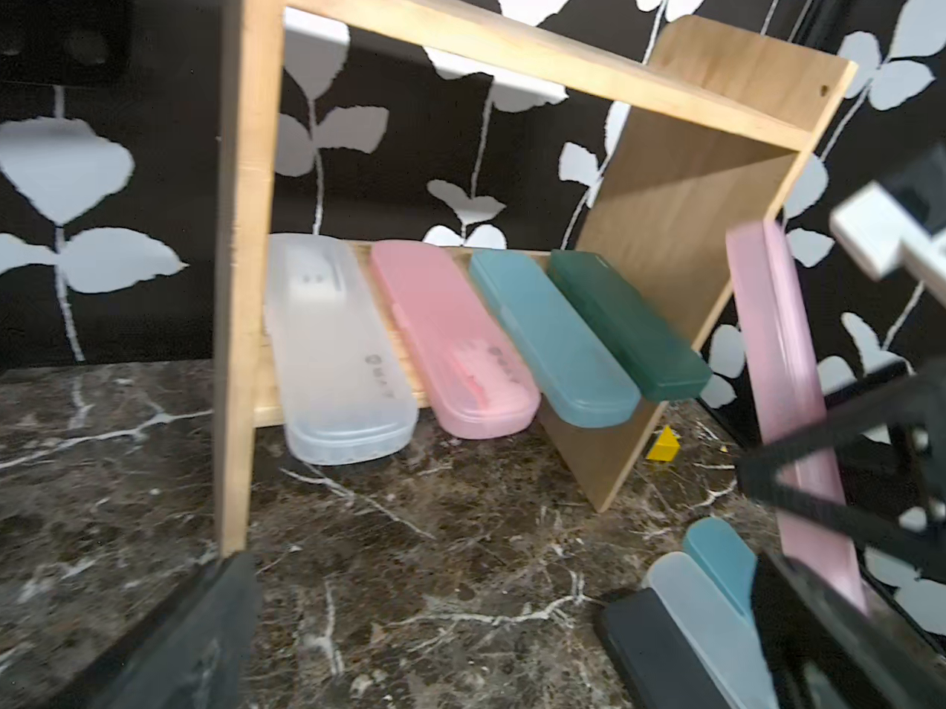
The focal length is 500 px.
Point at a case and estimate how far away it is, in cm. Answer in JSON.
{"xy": [348, 397], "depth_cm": 29.1}
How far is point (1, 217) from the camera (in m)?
0.462
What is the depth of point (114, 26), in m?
0.338
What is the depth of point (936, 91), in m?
0.652
